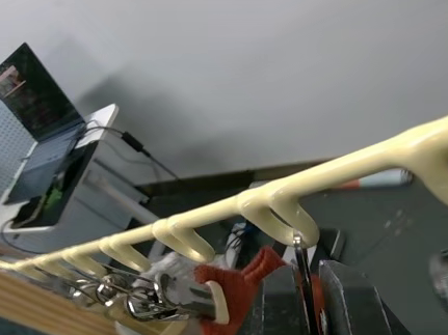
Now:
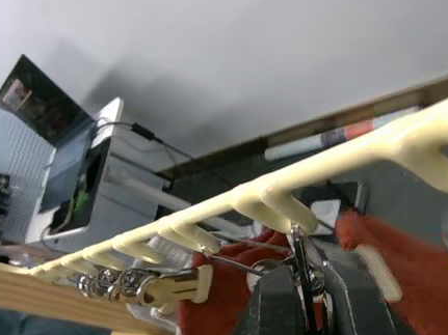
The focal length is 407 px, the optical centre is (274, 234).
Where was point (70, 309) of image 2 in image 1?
[19, 310]
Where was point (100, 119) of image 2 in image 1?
[91, 122]
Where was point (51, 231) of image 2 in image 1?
[13, 225]
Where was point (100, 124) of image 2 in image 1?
[90, 127]
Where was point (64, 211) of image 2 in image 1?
[33, 206]
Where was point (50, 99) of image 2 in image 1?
[42, 92]
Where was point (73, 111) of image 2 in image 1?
[64, 109]
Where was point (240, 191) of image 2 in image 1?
moved
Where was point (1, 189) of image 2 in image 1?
out of view
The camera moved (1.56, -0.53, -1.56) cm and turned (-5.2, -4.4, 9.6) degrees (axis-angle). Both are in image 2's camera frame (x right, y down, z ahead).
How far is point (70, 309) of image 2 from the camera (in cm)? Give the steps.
Match in image 1: (19, 310)
Lens distortion: small
With the camera's turn undone = (19, 310) rotated by (5.2, 4.4, -9.6) degrees = (76, 306)
Parallax in x = 76 - 70 = 6 px, too small to triangulate
Depth by eye ≈ 53.7 cm
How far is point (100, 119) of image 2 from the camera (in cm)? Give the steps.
Match in image 1: (91, 122)
Lens distortion: small
With the camera's turn undone = (91, 122) rotated by (5.2, 4.4, -9.6) degrees = (104, 115)
Parallax in x = 104 - 100 = 4 px, too small to triangulate
Depth by eye ≈ 109.7 cm
